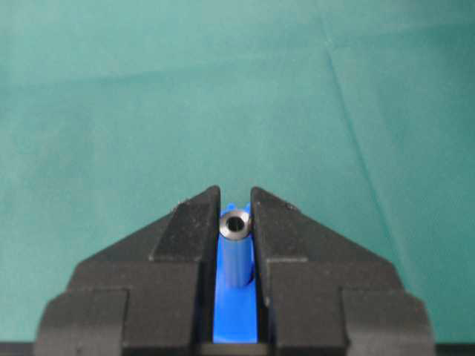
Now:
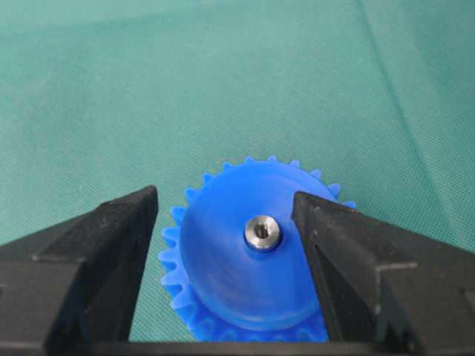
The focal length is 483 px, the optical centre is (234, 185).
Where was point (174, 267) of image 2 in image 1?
hidden
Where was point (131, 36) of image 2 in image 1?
[134, 91]
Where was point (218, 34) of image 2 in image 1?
[209, 91]
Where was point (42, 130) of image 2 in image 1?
[55, 173]
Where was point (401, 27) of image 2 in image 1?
[366, 89]
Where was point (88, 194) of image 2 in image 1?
[94, 230]
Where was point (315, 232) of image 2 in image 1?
moved
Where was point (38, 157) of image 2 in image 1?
[50, 197]
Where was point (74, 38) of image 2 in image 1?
[84, 91]
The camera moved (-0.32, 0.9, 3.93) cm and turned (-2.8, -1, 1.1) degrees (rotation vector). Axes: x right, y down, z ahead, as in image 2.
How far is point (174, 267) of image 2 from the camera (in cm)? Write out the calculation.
In image 1: hidden, so can't triangulate
Depth ≈ 18.1 cm
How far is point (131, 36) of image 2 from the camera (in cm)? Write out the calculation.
In image 1: (134, 91)
Lens distortion: small
Without the rotation = (134, 91) rotated by (2.8, 1, -1.1) degrees = (140, 69)
Shift in y = 69 - 36 = 33 px
Pixels from centre = 69 - 185 = -116 px
Depth = (focal length × move down - pixels from centre × move ahead) / shift = (483 × 0.9 - (-116) × 3.93) / 33 = (434.7 - (-455.88)) / 33 = 890.58 / 33 = 27.0 cm
